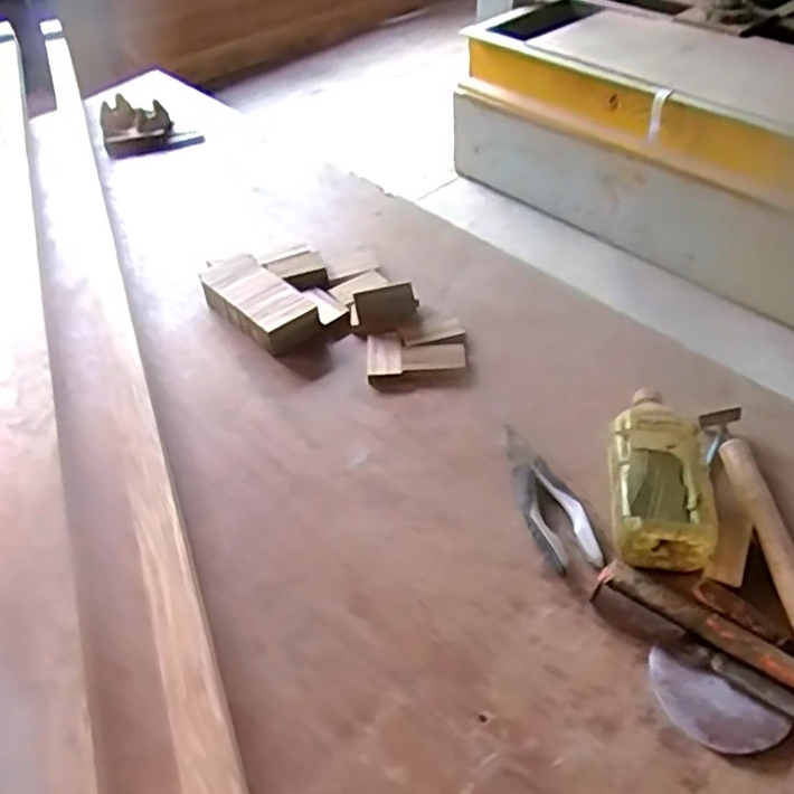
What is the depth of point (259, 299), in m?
0.997
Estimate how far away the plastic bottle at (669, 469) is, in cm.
75.9
